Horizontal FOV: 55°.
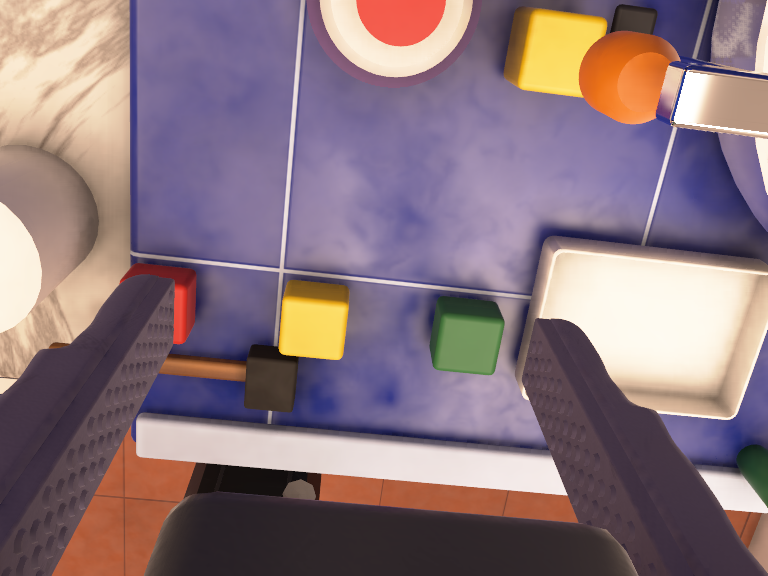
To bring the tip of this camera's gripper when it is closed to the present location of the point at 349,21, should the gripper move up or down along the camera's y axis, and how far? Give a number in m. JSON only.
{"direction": "up", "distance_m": 0.163}

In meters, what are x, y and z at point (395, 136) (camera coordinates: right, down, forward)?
(0.008, -0.112, 0.540)

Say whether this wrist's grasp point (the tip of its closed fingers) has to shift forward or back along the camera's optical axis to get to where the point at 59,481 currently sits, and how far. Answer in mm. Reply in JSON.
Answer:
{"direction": "back", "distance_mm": 68}

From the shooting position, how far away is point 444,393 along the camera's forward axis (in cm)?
62.4

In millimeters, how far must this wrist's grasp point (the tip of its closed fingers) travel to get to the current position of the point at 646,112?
225

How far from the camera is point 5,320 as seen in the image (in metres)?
0.505

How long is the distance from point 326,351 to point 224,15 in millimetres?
252

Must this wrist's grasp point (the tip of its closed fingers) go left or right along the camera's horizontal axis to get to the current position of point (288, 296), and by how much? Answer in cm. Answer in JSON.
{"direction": "left", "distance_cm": 6.4}

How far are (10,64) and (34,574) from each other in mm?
553

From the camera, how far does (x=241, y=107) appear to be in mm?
529

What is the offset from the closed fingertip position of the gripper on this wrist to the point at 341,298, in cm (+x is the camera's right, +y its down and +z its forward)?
(-2.5, -0.2, 38.6)

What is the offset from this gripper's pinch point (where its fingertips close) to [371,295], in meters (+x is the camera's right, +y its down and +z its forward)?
(-0.003, -0.004, 0.420)

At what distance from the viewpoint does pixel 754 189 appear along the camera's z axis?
0.500 meters

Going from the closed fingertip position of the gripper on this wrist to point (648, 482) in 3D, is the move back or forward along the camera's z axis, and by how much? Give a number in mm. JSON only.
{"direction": "back", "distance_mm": 57}

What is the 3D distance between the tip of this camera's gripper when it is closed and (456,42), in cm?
31.6

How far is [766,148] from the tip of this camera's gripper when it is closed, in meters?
0.364

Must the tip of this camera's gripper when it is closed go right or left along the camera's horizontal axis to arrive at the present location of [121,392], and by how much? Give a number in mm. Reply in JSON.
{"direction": "left", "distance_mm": 38}

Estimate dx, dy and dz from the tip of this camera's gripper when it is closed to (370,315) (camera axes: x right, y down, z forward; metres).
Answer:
(-0.004, 0.012, 0.426)

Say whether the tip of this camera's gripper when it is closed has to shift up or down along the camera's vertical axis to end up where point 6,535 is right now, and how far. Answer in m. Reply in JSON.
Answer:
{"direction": "down", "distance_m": 0.019}

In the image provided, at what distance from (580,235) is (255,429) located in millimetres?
310
